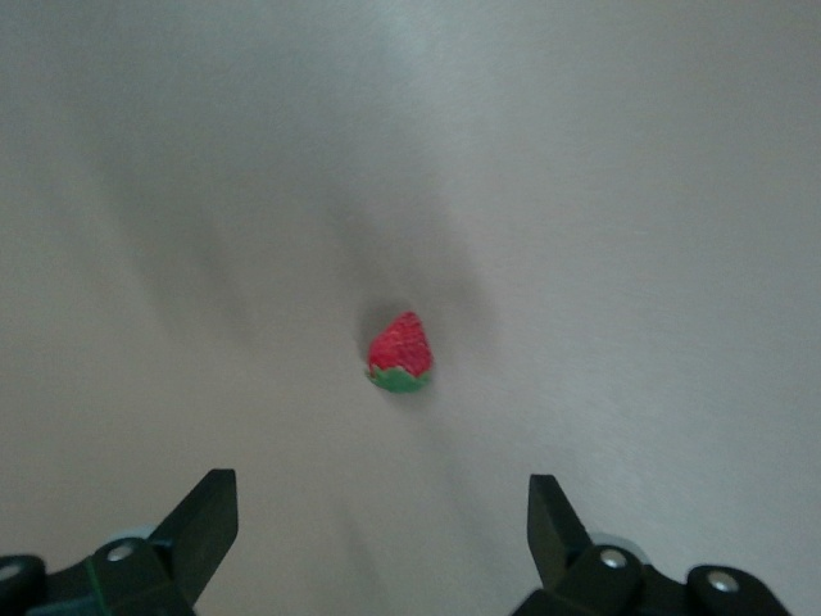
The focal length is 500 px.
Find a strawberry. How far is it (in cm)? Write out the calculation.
Position in the image: (400, 352)
Edges: (379, 333), (427, 381)
Size in pixels = sqrt((427 - 379)^2 + (381 - 333)^2) = 68 px
Actual size: about 3.2 cm
Depth = focal length * actual size / size in pixels = 500 * 3.2 / 68 = 23.5 cm
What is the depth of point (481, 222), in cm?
23.3
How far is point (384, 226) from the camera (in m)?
0.238
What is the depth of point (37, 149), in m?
0.250
